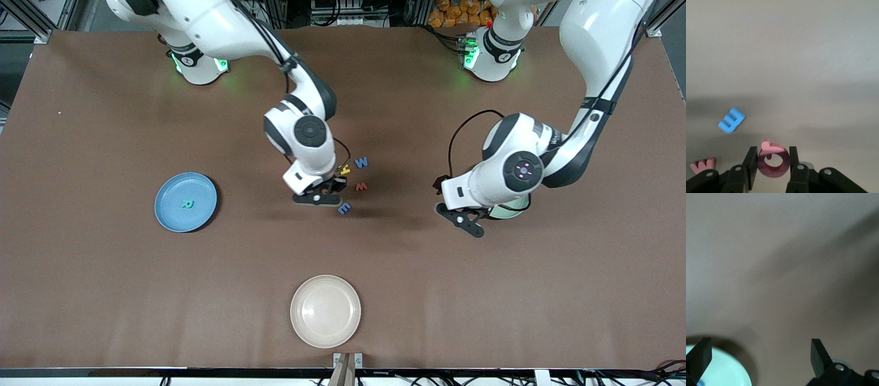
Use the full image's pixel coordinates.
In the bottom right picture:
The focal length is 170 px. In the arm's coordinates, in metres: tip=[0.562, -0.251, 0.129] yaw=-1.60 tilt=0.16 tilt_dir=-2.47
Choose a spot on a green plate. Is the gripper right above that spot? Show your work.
Green plate: pixel (725, 372)
Going straight down, the gripper lands at: (758, 302)
Error right in the picture ~ -0.067 m
Error up in the picture ~ -0.134 m
Picture right, in the arm's axes = (cos(yaw), sin(yaw)) = (cos(-1.60), sin(-1.60)) = (-0.029, -1.000)
Picture up, in the arm's axes = (-sin(yaw), cos(yaw)) = (1.000, -0.029)
Move = error right * picture right + error up * picture up = -0.067 * (-0.029, -1.000) + (-0.134) * (1.000, -0.029) = (-0.132, 0.071) m
Goal = tip + move = (0.562, -0.251) + (-0.132, 0.071) = (0.430, -0.180) m
Length of the move = sqrt((-0.132)**2 + 0.071**2) = 0.150 m
Lined up (within 0.02 m)? 0.150 >= 0.02, so no
